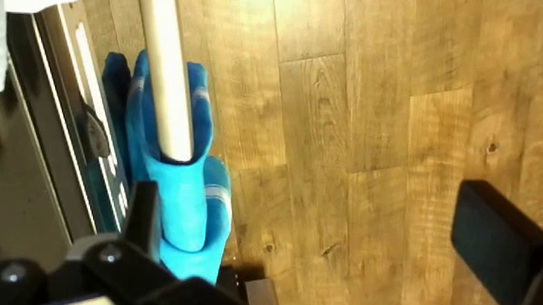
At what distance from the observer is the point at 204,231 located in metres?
0.403

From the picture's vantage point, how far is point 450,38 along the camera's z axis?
1289 millimetres

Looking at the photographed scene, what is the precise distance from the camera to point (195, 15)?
45.80 inches

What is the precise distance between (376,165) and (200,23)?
0.582m

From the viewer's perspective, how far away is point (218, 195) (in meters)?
0.423

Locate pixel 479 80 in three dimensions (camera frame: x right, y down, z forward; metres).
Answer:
(0.485, -0.171, 1.355)

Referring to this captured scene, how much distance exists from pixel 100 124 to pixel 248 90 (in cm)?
96.1

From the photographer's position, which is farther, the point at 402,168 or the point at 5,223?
the point at 402,168

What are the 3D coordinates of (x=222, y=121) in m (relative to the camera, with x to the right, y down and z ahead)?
(-0.120, -0.075, 1.295)

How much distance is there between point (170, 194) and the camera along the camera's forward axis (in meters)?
0.371

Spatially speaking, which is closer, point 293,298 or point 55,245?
point 55,245

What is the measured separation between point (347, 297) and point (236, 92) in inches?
29.56

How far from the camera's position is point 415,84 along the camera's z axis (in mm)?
1334

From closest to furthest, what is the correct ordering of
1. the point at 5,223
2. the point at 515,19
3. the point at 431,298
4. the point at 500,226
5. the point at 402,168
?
the point at 500,226
the point at 5,223
the point at 515,19
the point at 402,168
the point at 431,298

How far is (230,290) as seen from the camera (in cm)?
152.9

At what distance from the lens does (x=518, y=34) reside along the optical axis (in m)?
1.312

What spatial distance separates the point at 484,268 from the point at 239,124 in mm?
1168

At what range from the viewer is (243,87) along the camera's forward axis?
126.3 centimetres

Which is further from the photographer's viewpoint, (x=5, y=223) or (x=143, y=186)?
(x=5, y=223)

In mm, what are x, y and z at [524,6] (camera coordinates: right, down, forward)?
(552, -324, 1279)

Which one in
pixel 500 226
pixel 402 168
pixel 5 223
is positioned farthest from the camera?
pixel 402 168

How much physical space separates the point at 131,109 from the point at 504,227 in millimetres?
297

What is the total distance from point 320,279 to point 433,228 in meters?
0.342
